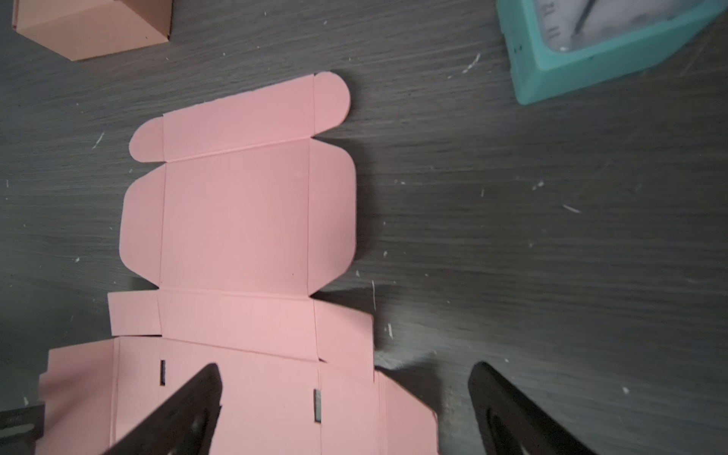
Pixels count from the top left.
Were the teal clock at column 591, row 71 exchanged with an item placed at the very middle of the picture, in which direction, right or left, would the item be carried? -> Right.
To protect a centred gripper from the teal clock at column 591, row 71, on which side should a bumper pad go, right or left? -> Right.
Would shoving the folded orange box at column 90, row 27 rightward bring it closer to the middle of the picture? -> Yes.
